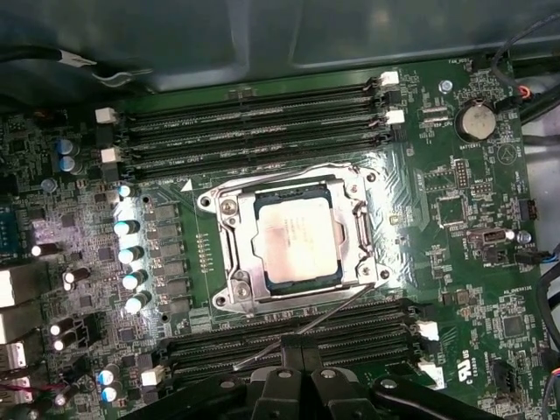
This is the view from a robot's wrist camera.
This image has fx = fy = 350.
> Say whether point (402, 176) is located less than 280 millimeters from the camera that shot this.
yes
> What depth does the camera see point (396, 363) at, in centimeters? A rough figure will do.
19 centimeters
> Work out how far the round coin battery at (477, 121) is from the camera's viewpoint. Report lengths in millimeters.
196 millimeters
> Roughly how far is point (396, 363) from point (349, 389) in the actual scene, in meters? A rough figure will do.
0.11 meters
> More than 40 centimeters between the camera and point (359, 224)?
no
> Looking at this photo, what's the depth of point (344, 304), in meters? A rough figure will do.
0.20 meters
